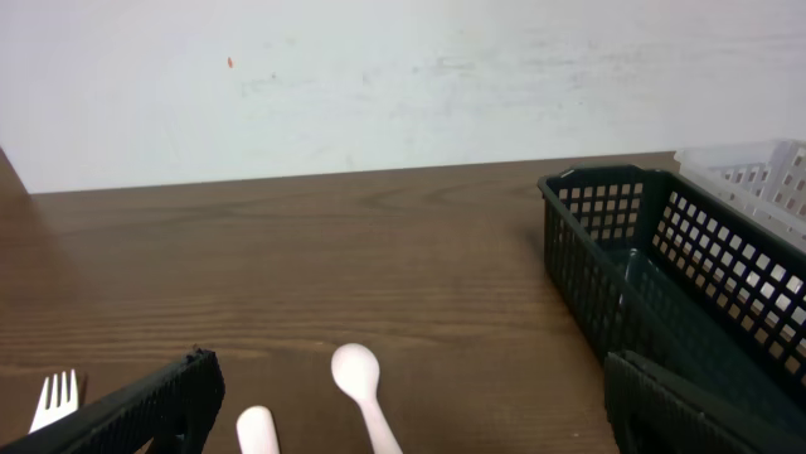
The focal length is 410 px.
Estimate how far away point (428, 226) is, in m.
0.48
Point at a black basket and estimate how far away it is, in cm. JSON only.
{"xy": [678, 279], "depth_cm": 35.6}
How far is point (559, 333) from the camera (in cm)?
32.7
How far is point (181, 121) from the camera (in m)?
0.58
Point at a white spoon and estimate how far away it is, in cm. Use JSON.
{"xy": [256, 423], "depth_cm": 26.8}
